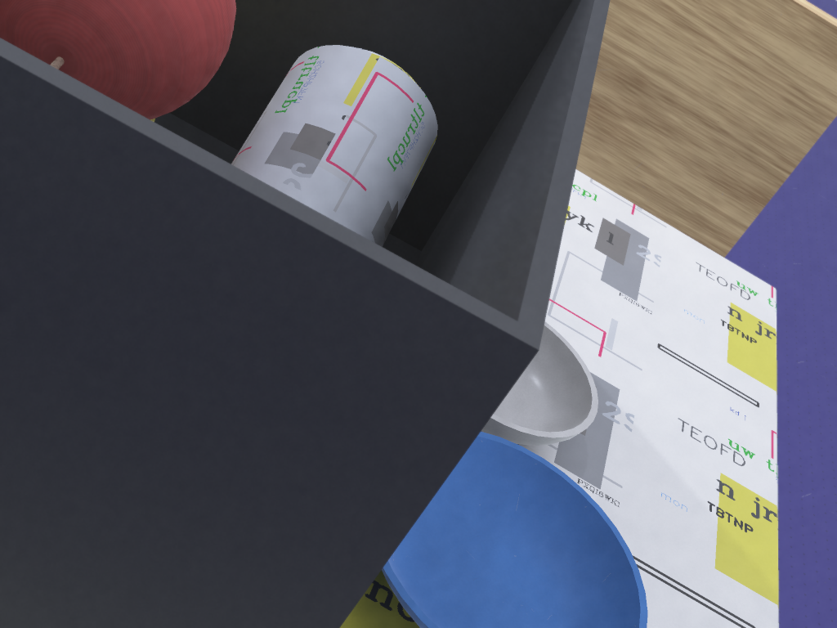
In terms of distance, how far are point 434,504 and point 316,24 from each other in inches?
8.53

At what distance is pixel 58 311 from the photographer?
250 mm

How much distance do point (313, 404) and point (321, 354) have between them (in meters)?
0.013

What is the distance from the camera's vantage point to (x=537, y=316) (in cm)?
24.0

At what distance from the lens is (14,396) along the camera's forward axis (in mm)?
264

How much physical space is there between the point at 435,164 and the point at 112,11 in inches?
8.74

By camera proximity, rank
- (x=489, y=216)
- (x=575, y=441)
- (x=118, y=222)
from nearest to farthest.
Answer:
(x=118, y=222) < (x=489, y=216) < (x=575, y=441)

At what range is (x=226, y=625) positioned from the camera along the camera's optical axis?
11.43 inches

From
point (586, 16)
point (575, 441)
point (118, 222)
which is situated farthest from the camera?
point (575, 441)

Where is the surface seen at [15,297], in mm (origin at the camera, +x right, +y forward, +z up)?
(-84, 250, 3)

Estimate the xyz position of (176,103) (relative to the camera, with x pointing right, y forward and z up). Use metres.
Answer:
(-0.076, 0.376, 0.066)

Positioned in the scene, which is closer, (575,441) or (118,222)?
(118,222)

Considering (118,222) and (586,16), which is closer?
(118,222)

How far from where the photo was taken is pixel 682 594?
474 millimetres

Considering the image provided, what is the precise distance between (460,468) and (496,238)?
0.460 feet

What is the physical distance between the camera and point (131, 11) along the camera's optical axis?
1.127 feet

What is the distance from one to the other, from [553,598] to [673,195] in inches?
21.32

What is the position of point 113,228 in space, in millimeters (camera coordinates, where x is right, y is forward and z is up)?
(-60, 236, 17)

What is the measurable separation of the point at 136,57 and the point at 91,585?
0.501 ft

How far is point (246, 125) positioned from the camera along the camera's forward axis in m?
0.551

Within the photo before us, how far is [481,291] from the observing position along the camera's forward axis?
30.5cm

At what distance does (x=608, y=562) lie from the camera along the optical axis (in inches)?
17.31

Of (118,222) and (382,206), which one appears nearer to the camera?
(118,222)
